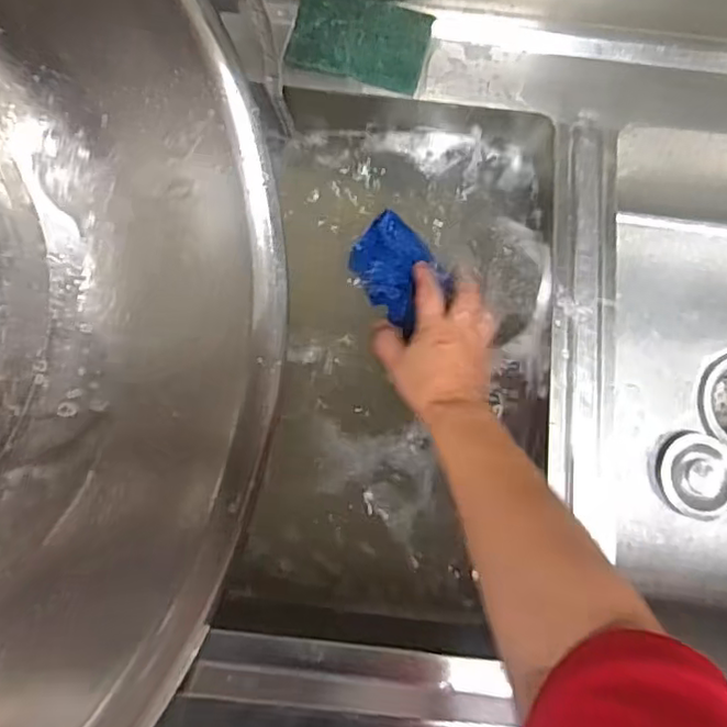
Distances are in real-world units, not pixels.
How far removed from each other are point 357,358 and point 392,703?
0.830 feet

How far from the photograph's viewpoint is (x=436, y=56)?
1.784 feet

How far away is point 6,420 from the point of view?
0.545 metres

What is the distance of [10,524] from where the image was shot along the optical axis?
534 millimetres

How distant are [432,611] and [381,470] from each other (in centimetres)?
11.7

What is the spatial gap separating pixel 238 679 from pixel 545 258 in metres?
0.379

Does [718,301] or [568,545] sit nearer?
[568,545]

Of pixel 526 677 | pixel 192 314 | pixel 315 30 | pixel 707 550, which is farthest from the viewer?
pixel 707 550

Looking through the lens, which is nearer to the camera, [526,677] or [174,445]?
[526,677]

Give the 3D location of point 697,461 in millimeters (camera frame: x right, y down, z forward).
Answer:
(348, 91, 747)

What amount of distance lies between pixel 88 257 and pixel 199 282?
0.102 meters

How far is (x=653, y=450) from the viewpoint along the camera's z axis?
75.5cm

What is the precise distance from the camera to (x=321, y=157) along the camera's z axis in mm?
629

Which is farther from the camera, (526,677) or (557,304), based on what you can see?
(557,304)

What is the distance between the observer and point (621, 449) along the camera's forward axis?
737 mm

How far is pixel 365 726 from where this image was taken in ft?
1.677

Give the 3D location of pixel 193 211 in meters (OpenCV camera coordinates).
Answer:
(-0.148, -0.137, 0.567)

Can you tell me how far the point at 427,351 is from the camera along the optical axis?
568 mm

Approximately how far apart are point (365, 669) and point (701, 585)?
1.390ft

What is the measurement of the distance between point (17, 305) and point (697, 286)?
71.2 cm

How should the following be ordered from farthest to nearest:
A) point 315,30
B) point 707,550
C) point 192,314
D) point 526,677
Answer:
point 707,550
point 192,314
point 315,30
point 526,677

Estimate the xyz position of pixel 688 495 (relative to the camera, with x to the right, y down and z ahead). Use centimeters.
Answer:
(33.7, 12.5, 75.2)

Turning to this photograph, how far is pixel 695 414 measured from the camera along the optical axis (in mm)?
774
